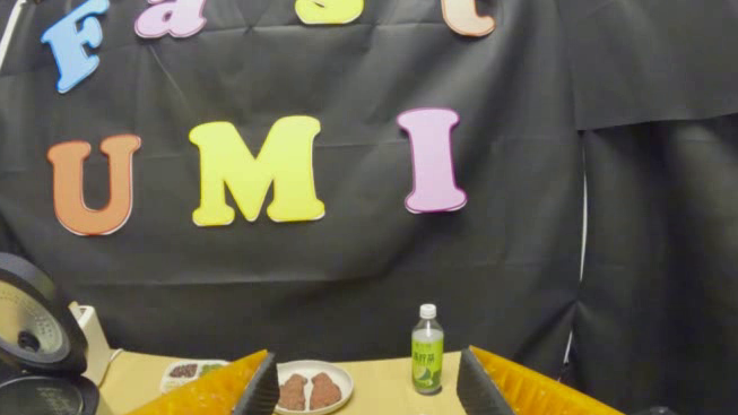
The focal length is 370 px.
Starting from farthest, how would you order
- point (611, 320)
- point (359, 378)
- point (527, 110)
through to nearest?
point (527, 110)
point (611, 320)
point (359, 378)

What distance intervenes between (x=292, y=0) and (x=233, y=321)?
1074 mm

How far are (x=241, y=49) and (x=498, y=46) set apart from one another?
76.6 cm

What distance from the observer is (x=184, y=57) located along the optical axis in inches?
33.95

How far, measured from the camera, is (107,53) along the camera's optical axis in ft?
2.58

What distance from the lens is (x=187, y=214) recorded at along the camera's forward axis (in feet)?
2.88

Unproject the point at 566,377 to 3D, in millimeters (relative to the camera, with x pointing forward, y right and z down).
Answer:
(949, 661, 630)

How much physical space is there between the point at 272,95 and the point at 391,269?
0.63 m

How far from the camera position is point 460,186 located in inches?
38.28

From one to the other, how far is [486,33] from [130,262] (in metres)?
1.32

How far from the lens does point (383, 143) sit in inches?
37.83

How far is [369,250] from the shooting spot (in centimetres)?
94.7

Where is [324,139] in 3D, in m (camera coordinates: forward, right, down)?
(0.948, -0.117, -0.205)

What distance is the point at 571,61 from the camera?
0.95 meters

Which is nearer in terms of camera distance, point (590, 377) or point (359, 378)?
point (359, 378)

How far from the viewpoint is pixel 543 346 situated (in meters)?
0.97

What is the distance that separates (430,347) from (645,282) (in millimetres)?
623

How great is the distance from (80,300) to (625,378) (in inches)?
63.47

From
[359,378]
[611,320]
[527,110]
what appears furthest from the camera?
[527,110]

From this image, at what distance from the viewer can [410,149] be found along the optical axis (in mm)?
958

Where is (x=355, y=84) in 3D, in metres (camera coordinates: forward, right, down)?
(0.957, -0.036, -0.388)

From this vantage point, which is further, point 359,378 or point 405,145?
point 405,145
